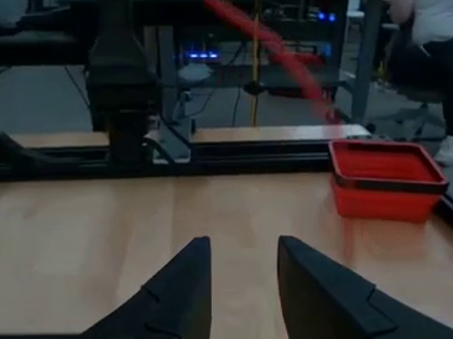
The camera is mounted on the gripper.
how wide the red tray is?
About 4.4in

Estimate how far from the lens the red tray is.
About 16.4in

